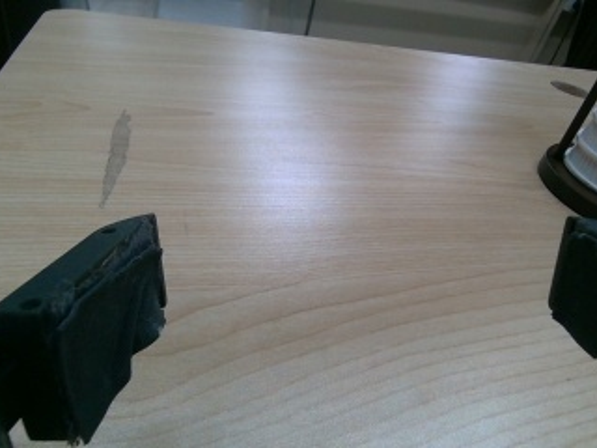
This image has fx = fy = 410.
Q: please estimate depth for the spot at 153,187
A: 19.7 cm
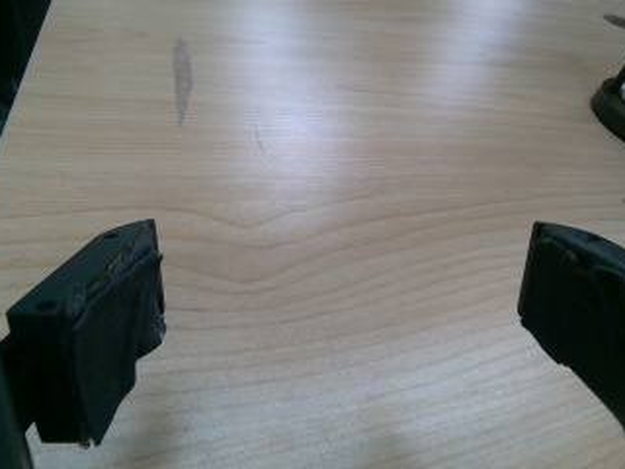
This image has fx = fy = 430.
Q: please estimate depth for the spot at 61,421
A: 6.4 cm
